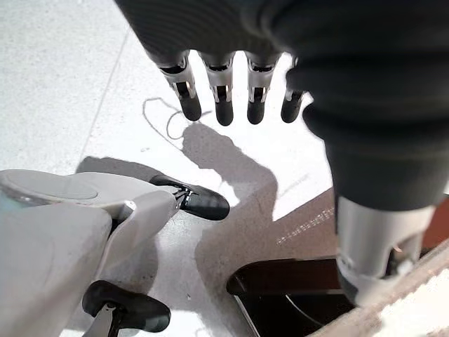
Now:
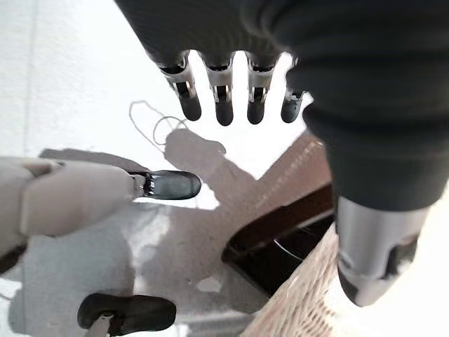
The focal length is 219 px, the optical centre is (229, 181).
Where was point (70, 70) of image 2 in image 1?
[146, 78]
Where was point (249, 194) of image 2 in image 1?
[269, 231]
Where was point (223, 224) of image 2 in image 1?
[237, 253]
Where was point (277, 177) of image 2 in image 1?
[300, 224]
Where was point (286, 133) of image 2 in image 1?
[321, 185]
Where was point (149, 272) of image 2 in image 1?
[157, 276]
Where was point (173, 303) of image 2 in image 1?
[169, 313]
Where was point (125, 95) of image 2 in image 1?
hidden
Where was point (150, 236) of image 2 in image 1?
[168, 244]
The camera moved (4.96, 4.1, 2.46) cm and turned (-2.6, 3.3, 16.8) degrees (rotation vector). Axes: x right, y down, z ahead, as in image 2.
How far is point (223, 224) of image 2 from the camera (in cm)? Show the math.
Match in image 1: (237, 253)
Lens distortion: small
Corrected for the turn = (237, 253) rotated by (2.6, -3.3, -16.8) degrees = (243, 239)
Parallax in x = 243 − 223 = 20 px
Pixels from centre = 243 − 229 = 14 px
Depth = (focal length × move right − pixels from centre × move ahead) / parallax = (219 × 4.96 − 14 × 2.46) / 20 = (1086.24 − 34.44) / 20 = 1051.8 / 20 = 52.6 cm
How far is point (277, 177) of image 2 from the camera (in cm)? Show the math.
Match in image 1: (300, 224)
Lens distortion: small
Corrected for the turn = (300, 224) rotated by (2.6, -3.3, -16.8) degrees = (294, 193)
Parallax in x = 294 − 277 = 17 px
Pixels from centre = 294 − 229 = 65 px
Depth = (focal length × move right − pixels from centre × move ahead) / parallax = (219 × 4.96 − 65 × 2.46) / 17 = (1086.24 − 159.9) / 17 = 926.34 / 17 = 54.5 cm
